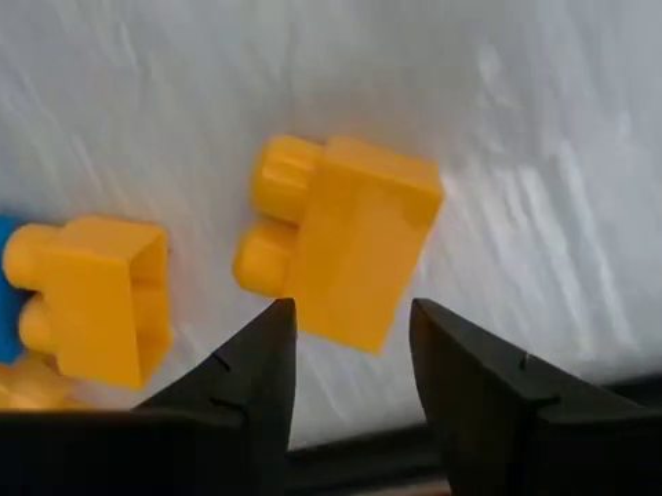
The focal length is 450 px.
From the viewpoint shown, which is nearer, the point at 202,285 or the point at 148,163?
the point at 148,163

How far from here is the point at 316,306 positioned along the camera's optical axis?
0.16m

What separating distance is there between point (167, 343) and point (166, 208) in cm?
6.4

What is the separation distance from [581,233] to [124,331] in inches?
6.97

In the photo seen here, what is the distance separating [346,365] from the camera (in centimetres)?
20.8

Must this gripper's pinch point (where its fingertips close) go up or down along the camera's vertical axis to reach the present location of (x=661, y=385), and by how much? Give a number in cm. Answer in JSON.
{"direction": "down", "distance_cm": 3.8}

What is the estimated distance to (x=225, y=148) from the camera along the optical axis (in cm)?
16.6

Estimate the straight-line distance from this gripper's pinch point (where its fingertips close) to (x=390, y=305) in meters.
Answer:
0.05

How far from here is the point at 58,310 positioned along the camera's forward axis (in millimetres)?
170

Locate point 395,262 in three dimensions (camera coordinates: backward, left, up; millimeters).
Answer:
(-149, -21, -5)

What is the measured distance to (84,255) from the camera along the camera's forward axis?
0.16 metres

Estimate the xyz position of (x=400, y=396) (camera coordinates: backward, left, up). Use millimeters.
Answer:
(-215, -33, -70)

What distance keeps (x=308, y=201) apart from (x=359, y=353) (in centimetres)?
9.0

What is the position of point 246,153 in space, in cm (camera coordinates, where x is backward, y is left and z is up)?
(-16.6, 3.2, 3.6)

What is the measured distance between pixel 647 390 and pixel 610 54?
0.14 m

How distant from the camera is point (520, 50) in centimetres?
14.3

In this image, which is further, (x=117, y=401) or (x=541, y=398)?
(x=117, y=401)

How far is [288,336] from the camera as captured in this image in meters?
0.10

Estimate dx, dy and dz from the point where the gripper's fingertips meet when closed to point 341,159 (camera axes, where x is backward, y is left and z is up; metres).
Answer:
(-0.030, 0.001, 0.046)

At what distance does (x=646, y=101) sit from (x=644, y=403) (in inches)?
4.82

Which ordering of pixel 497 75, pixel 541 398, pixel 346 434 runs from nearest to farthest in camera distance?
pixel 541 398 → pixel 497 75 → pixel 346 434

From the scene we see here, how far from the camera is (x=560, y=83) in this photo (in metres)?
0.15

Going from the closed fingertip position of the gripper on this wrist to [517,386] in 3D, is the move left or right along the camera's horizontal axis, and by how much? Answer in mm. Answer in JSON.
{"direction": "right", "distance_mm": 22}

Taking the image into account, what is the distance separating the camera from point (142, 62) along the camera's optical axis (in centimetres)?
15.6

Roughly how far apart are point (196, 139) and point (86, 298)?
0.244ft

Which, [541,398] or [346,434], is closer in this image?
[541,398]

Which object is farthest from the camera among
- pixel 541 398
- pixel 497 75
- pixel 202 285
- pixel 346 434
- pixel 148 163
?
pixel 346 434
